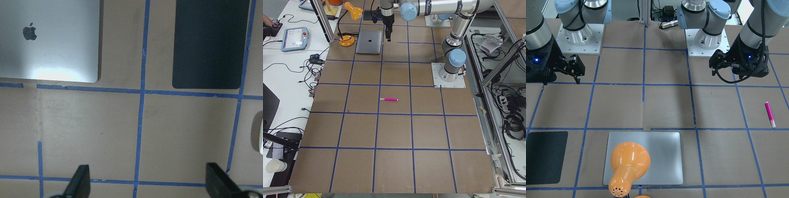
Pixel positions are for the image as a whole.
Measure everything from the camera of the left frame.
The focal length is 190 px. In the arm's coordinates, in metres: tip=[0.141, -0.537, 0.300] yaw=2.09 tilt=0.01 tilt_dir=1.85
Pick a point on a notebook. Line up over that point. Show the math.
Notebook: at (49, 39)
Where the gripper would land: (135, 108)
Offset right in the picture ≈ -0.190 m
Offset up in the picture ≈ 0.163 m
Picture right, in the arm's axes = (cos(yaw), sin(yaw)) = (cos(2.09), sin(2.09)) = (-0.496, 0.868)
Picture up, in the arm's axes = (-sin(yaw), cos(yaw)) = (-0.868, -0.496)
Move = offset right * picture right + offset up * picture up = -0.190 * (-0.496, 0.868) + 0.163 * (-0.868, -0.496) = (-0.047, -0.246) m
Goal = tip + move = (0.141, -0.537) + (-0.047, -0.246) = (0.094, -0.783) m
Length of the move = sqrt((-0.047)^2 + (-0.246)^2) = 0.250 m
Lined up before moving (within 0.02 m)? 0.250 >= 0.02, so no
